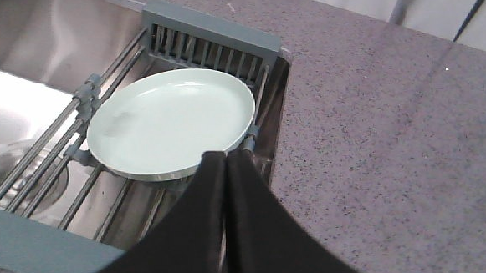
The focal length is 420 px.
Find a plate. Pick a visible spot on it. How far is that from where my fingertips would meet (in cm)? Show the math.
Where the fingertips would meet: pixel (230, 181), depth: about 12.0 cm
Plate: pixel (150, 133), depth: about 46.0 cm
Ahead = object depth - fingertip depth = 46.0 - 12.0 = 34.0 cm
Right of the fingertips: about -8.7 cm
Down from the fingertips: about 3.1 cm
Total distance = sqrt(ahead^2 + right^2 + down^2) = sqrt(34.0^2 + (-8.7)^2 + 3.1^2) = 35.2 cm
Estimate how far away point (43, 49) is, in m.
0.632
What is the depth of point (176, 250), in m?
0.070
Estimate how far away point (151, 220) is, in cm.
39.6
